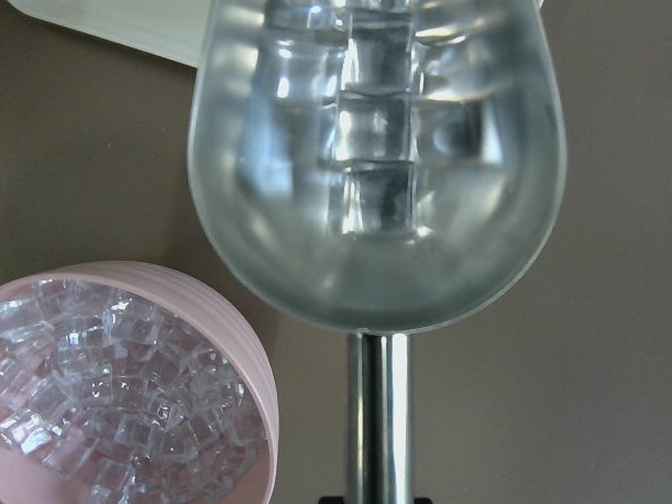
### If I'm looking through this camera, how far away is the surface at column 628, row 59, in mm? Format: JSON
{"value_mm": 273}

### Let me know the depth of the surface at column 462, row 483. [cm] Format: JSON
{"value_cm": 38.0}

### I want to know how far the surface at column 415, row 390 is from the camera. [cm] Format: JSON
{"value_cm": 35.9}

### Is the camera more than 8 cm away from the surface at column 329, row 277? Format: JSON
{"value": true}

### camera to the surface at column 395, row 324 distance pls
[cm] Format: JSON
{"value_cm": 12.3}

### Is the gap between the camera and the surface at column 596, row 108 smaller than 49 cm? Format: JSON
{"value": true}

